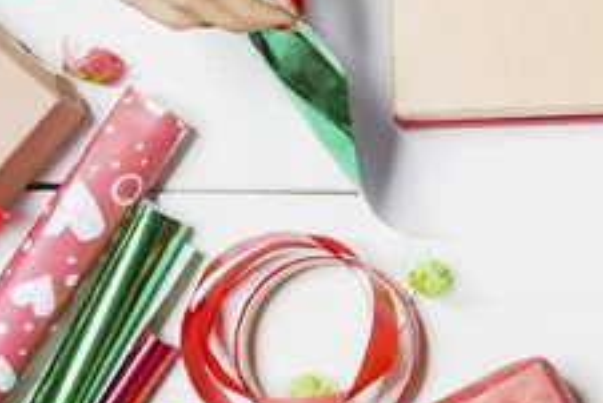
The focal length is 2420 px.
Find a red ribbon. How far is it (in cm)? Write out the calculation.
Pixel: (233, 342)
Opposite edges: (185, 313), (417, 377)
Size in the image = sqrt((417 - 185)**2 + (377 - 313)**2) = 241 px
Physical size ~ 11.9 cm
Distance from the camera = focal length * physical size / size in the image = 2420 * 11.9 / 241 = 119.5 cm
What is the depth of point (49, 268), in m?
1.177
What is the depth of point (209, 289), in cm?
119.0
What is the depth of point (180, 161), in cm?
120.7
